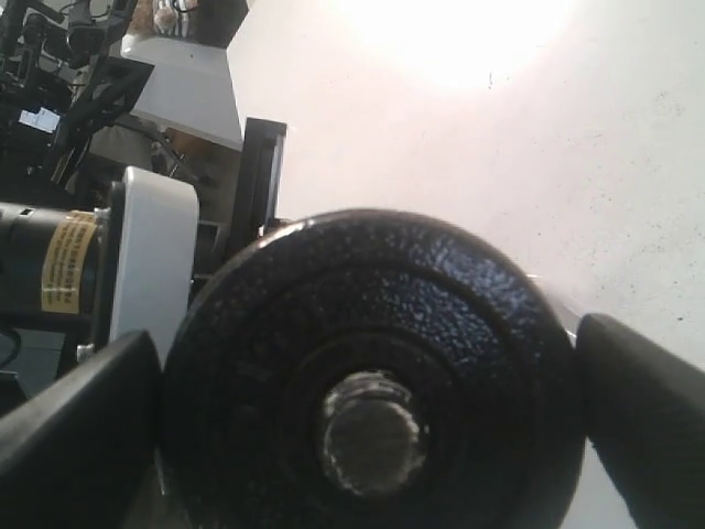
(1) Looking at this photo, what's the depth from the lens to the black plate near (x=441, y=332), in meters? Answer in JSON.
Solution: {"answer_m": 0.099}
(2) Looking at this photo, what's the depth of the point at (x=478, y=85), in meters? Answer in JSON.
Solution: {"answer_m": 0.417}
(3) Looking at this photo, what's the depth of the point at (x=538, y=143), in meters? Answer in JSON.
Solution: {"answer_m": 0.352}
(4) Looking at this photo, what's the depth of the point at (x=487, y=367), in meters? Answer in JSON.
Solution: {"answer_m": 0.099}
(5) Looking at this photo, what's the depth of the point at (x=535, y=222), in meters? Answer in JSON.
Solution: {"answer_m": 0.332}
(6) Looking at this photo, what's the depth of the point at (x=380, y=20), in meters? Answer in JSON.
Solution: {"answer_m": 0.577}
